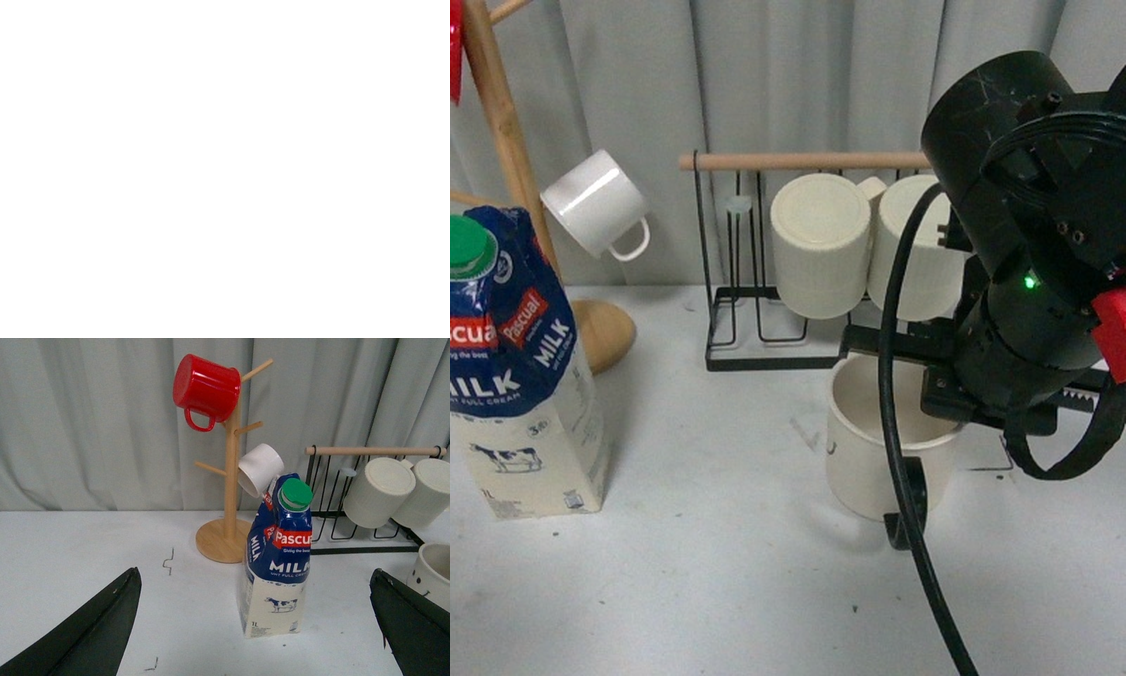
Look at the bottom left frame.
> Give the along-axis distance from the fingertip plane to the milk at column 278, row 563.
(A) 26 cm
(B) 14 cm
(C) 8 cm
(B) 14 cm
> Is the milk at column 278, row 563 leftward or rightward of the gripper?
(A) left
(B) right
(B) right
